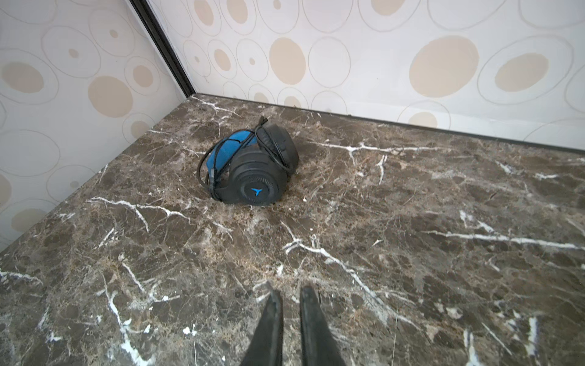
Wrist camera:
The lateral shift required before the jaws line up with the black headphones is 0.057 metres left.
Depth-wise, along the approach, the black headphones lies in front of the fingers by 0.231 metres.
